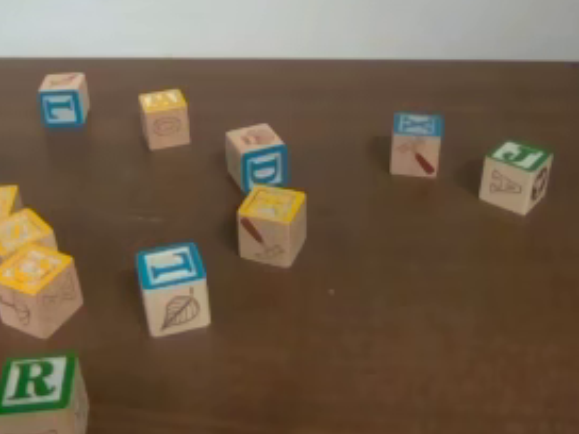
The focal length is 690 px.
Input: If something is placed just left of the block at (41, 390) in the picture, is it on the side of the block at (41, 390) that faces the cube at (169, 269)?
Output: no
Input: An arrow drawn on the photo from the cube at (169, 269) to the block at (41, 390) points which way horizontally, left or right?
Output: left
